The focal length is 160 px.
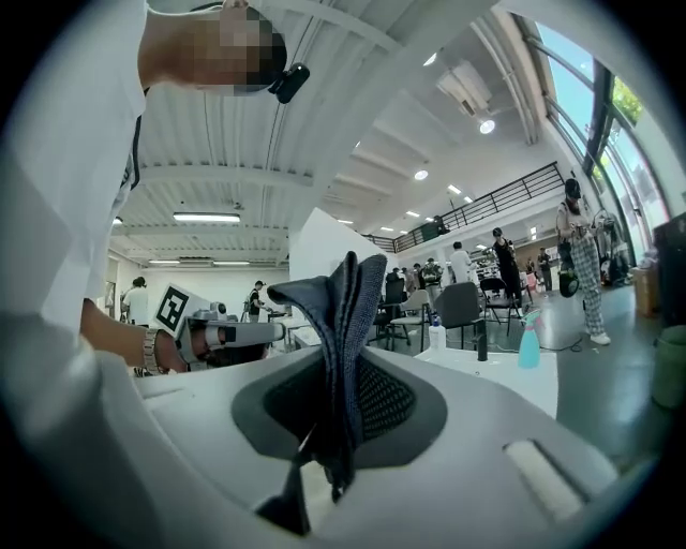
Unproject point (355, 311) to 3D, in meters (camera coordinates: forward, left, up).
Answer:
(0.099, -0.007, -0.027)

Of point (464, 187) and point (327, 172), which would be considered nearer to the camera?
point (327, 172)

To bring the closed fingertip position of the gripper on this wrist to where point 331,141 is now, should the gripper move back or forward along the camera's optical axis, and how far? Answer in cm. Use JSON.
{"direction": "forward", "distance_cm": 149.7}

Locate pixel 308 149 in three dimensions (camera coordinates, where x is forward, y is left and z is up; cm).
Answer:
(178.2, 46.3, 151.7)

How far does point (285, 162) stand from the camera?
1.93 metres

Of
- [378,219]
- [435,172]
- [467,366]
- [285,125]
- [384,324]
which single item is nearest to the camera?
[467,366]

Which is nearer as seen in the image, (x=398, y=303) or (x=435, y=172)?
(x=398, y=303)

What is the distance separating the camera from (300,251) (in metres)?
3.78

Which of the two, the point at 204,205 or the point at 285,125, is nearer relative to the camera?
the point at 285,125

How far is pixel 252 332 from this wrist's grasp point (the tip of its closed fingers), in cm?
15.6

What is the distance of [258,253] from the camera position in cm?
512.8

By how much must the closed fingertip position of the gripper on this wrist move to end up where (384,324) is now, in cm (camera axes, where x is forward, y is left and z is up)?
(223.3, -61.2, -80.4)

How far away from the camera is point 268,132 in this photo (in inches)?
55.97

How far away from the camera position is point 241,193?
2.37 metres

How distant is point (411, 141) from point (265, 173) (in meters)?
5.68

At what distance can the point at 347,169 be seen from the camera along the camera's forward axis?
625.7 cm

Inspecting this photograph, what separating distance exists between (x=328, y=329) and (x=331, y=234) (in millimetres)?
4815

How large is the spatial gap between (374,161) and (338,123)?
17.988 ft

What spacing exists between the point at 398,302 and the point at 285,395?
8.028 ft

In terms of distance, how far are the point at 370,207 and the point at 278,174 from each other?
7438 millimetres

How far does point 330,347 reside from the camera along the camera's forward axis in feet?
0.30

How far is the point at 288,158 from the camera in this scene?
6.099ft

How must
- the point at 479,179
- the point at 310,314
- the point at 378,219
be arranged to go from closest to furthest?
the point at 310,314, the point at 479,179, the point at 378,219

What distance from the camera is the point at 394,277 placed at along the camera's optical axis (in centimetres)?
269.2

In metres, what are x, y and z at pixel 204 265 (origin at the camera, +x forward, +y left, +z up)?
(4.839, 5.123, 0.089)

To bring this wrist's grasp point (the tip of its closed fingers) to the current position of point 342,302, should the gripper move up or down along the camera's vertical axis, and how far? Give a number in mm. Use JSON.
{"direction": "up", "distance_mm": 31}

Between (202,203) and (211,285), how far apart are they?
381.6 cm
